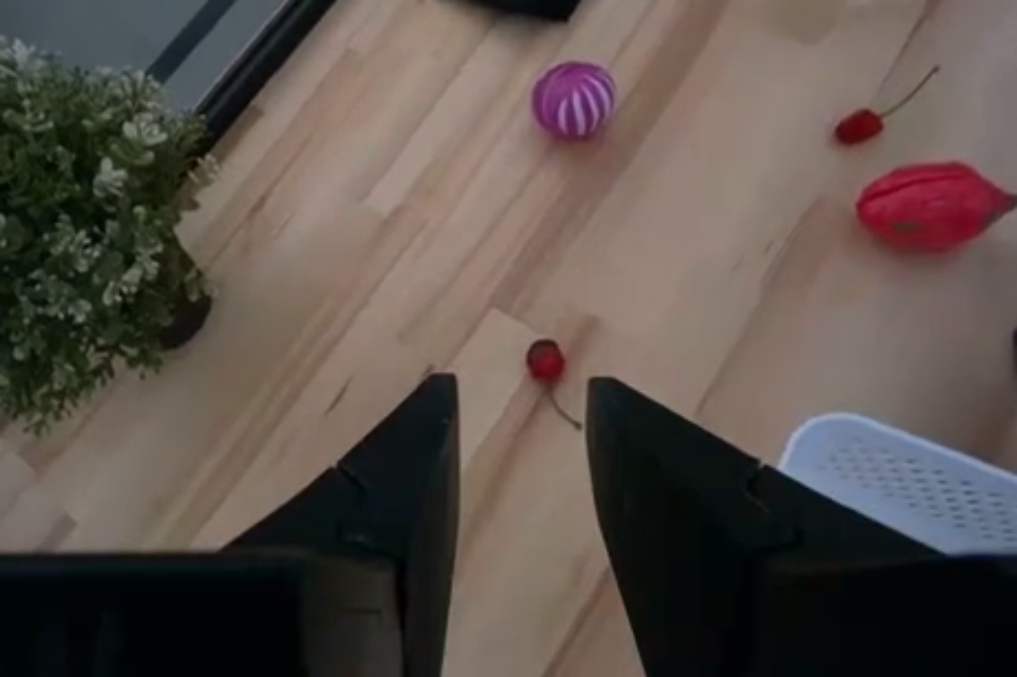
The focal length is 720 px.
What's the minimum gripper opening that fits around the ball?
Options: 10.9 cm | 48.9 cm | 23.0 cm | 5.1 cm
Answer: 5.1 cm
